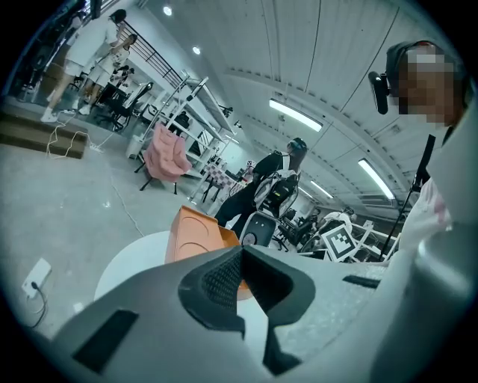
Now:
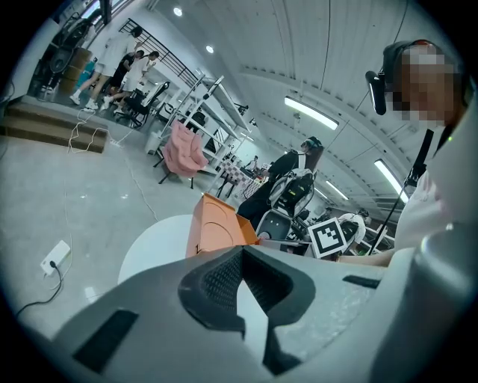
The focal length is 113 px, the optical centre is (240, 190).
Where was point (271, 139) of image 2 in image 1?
[256, 141]
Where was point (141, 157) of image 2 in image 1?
[122, 162]
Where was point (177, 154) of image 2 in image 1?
[158, 158]
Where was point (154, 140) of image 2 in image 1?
[136, 143]
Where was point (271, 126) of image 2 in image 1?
[256, 129]
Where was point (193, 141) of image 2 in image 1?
[175, 144]
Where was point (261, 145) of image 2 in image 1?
[246, 147]
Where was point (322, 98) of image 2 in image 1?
[306, 100]
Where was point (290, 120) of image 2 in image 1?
[275, 122]
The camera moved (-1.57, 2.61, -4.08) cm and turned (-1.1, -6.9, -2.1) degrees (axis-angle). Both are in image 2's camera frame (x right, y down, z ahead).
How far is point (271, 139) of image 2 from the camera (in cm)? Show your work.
Same point in image 1: (256, 141)
Lens distortion: small
Without the rotation = (256, 141) rotated by (1.1, 6.9, 2.1) degrees = (272, 138)
Parallax in x = 272 - 271 = 1 px, too small to triangulate
Estimated depth ≈ 479.6 cm
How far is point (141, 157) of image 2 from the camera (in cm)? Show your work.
Same point in image 1: (122, 162)
Lens distortion: too large to triangulate
Estimated depth ≈ 162.4 cm
